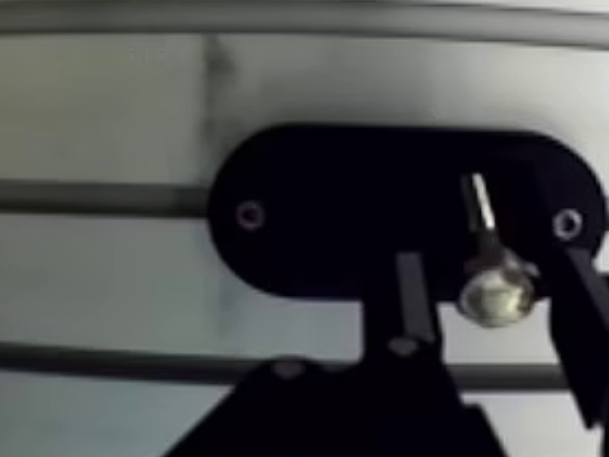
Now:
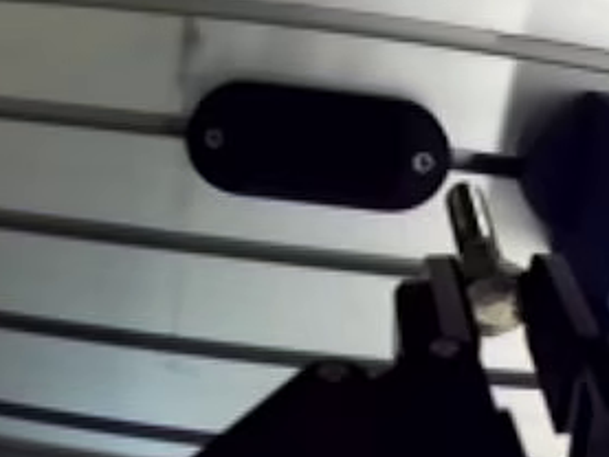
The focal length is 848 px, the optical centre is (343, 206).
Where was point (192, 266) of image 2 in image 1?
hidden
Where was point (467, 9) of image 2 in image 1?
out of view
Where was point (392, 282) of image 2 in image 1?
[538, 400]
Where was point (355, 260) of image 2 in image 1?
[482, 374]
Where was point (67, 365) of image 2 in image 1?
out of view
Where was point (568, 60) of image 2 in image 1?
out of view
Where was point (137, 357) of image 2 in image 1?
out of view
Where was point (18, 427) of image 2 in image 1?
out of view
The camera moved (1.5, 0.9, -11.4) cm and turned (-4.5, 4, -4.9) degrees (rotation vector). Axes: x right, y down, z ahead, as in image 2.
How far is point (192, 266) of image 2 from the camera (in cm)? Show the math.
In image 1: hidden, so can't triangulate
Depth ≈ 35.5 cm
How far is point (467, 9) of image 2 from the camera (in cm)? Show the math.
In image 1: out of view, so can't triangulate
Depth ≈ 32.2 cm
